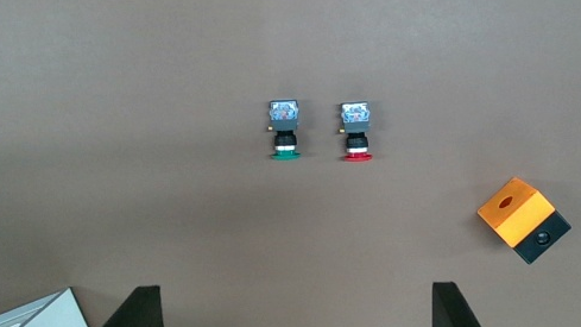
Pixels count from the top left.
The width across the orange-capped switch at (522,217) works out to 9.1 cm.
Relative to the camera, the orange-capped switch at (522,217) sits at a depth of 56.5 cm.
